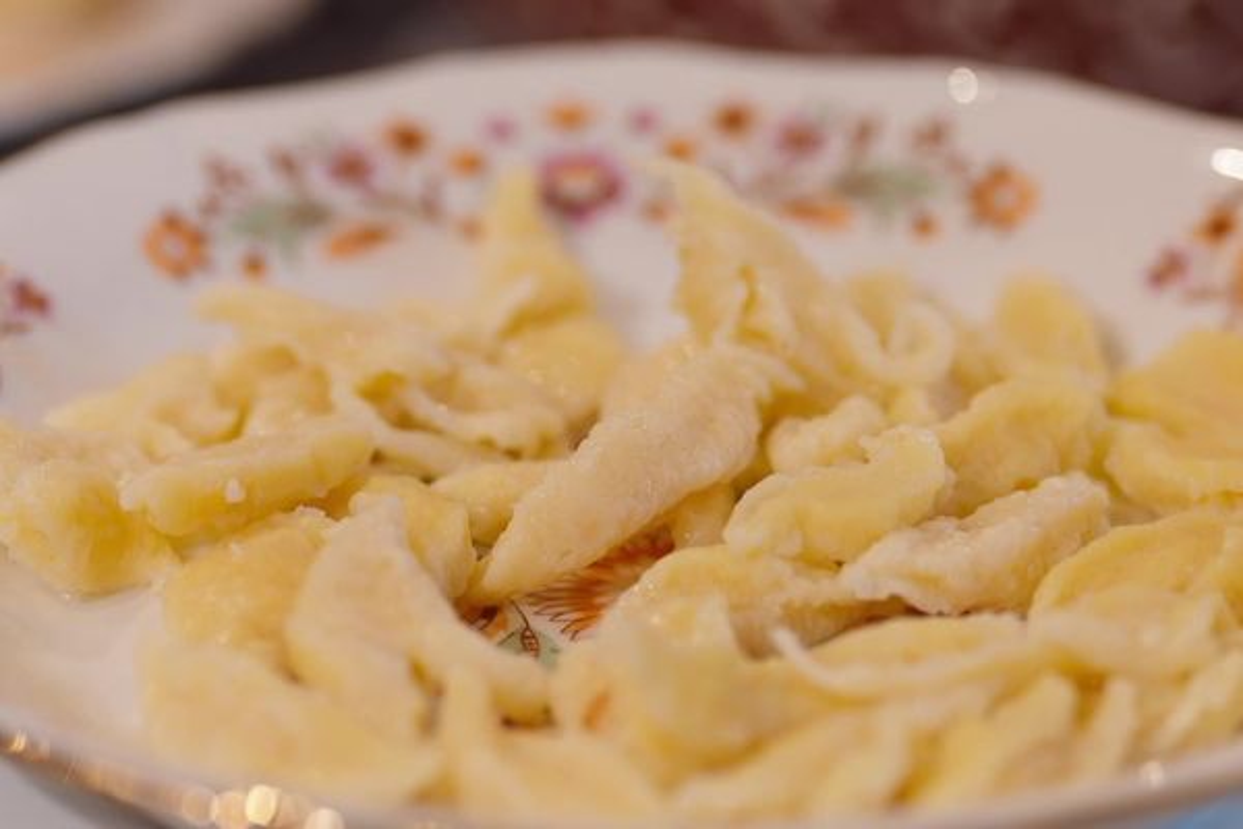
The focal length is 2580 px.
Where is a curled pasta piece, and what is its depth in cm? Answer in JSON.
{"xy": [632, 471], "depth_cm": 32.6}
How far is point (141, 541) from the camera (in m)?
0.33
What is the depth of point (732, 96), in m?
0.43
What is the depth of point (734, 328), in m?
0.35
